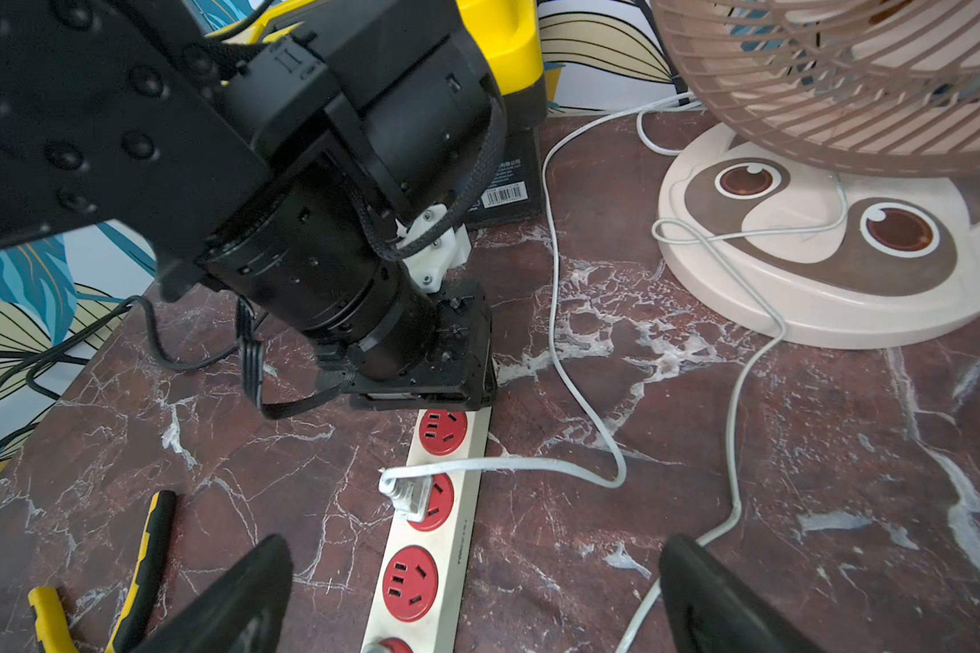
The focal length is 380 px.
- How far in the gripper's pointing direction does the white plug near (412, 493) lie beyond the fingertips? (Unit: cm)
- 11.3 cm.
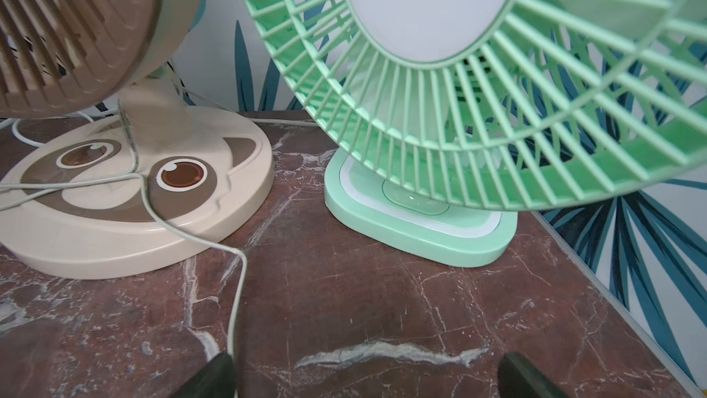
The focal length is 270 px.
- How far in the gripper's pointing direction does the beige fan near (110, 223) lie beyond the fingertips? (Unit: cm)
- 11.3 cm.
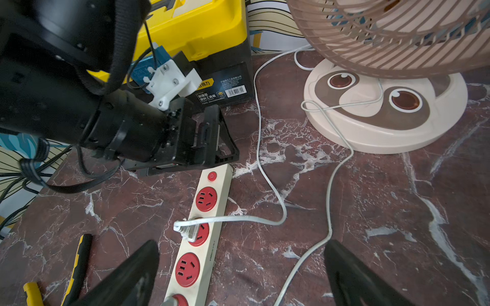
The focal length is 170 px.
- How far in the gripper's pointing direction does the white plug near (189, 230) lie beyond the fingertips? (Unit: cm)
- 10.2 cm.
